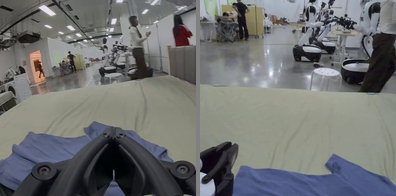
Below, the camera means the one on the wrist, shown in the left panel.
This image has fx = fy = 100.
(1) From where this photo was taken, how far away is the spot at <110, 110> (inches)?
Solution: ~23.2in
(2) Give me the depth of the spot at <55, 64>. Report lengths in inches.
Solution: ~277.5in
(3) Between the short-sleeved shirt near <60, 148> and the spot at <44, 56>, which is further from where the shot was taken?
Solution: the spot at <44, 56>
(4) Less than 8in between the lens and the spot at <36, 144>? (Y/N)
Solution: N
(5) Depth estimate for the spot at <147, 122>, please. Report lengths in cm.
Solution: ~41.4cm
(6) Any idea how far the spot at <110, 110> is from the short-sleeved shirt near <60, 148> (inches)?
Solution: ~13.6in
